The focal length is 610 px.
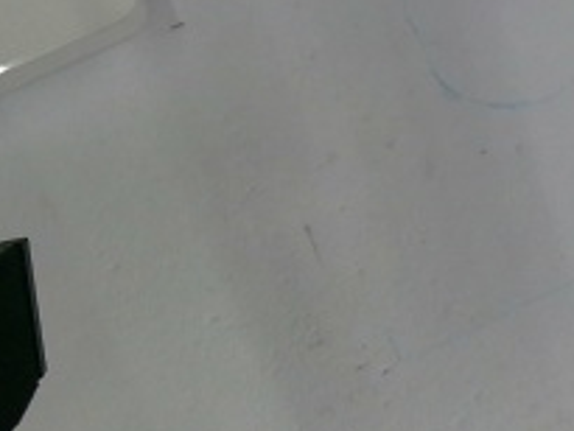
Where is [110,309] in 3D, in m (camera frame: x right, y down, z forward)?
(-0.064, 0.034, 0.217)

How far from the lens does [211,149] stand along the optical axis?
0.213m

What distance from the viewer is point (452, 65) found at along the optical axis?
220 millimetres

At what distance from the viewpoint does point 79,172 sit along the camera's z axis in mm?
209

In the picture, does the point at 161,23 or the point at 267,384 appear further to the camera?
the point at 267,384

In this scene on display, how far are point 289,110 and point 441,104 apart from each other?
0.055 metres

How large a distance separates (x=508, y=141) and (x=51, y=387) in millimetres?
190

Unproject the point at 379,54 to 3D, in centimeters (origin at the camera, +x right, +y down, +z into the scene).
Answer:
(3.2, -5.6, 21.6)

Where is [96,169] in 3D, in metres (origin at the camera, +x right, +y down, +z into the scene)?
(-0.067, -0.016, 0.209)

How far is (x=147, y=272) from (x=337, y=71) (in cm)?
9.8

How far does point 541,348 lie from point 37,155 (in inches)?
7.96

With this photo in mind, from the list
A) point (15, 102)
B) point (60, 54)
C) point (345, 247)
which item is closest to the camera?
point (60, 54)

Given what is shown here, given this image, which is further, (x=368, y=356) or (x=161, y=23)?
(x=368, y=356)

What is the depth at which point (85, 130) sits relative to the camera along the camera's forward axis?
0.679 ft

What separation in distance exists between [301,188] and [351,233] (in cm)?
2.5

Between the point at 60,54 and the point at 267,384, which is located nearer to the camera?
the point at 60,54

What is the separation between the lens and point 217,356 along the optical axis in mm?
225

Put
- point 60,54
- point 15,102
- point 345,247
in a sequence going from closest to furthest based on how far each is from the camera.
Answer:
point 60,54 → point 15,102 → point 345,247

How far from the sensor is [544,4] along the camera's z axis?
220mm

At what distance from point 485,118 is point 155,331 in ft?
0.469

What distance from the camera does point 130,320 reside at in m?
0.219

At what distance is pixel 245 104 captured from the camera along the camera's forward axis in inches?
8.37

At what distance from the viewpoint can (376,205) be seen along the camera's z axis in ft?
0.735
